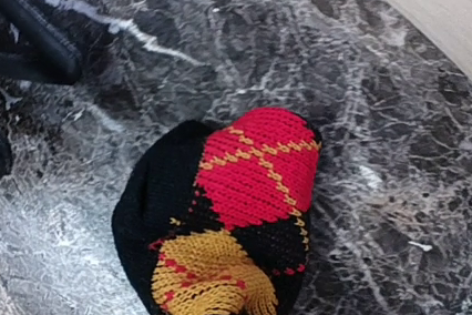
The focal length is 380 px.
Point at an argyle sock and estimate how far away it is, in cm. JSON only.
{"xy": [211, 215], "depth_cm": 9.1}
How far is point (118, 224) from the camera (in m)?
0.101
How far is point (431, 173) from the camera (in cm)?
11.1
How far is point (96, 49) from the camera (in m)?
0.140
